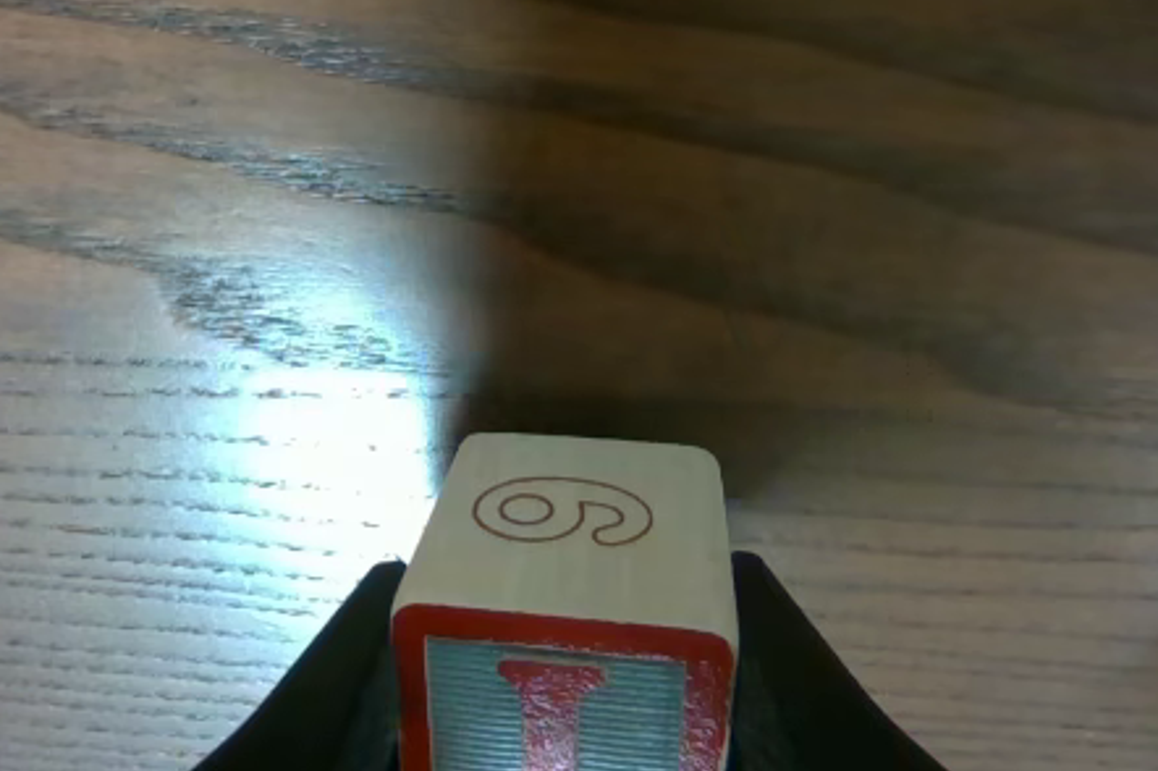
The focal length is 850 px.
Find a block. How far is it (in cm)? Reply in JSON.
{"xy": [567, 620], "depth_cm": 7.1}
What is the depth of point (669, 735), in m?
0.07
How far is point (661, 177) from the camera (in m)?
0.09
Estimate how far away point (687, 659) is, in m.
0.07
